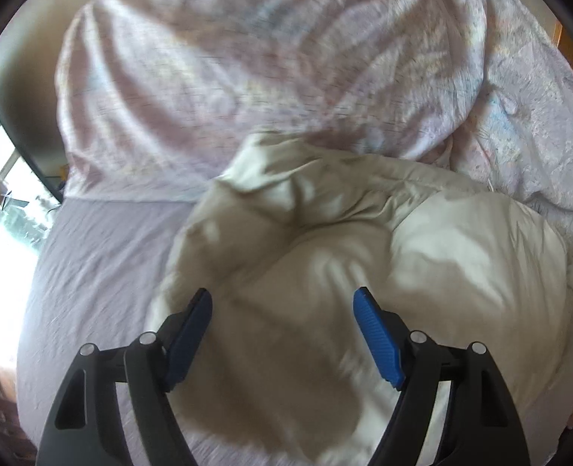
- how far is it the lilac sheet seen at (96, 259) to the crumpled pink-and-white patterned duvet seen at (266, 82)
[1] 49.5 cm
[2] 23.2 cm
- [2] 23.2 cm
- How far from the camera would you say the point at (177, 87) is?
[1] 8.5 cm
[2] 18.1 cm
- [2] 18.1 cm
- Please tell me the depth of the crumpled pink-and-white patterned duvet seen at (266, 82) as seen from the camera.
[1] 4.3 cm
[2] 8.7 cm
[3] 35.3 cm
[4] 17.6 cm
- [4] 17.6 cm
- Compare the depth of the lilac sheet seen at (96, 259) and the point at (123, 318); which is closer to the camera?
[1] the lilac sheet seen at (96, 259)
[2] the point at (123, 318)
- [2] the point at (123, 318)
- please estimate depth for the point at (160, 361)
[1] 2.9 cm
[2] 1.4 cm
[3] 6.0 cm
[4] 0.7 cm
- [3] 6.0 cm
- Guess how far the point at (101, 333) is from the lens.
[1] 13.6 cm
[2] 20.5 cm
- [1] 13.6 cm
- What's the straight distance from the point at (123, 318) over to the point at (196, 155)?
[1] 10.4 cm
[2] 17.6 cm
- [2] 17.6 cm
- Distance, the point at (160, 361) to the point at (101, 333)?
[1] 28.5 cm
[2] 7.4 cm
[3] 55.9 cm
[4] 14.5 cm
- [4] 14.5 cm
